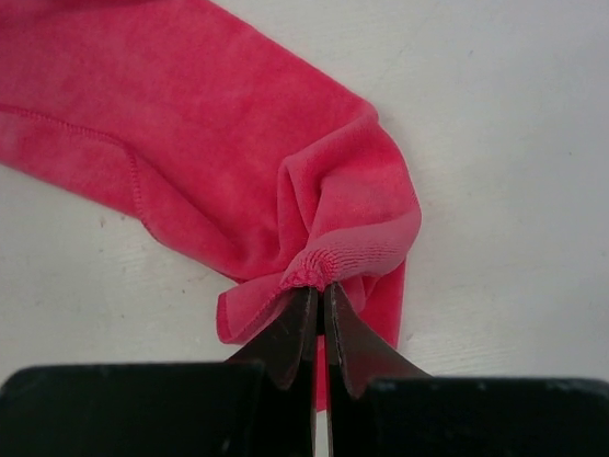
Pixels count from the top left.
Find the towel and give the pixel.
<240, 157>
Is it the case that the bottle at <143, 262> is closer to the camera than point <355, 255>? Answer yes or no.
Can't see any bottle.
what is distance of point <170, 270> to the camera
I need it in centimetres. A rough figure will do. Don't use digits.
Thirty centimetres.
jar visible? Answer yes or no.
No.
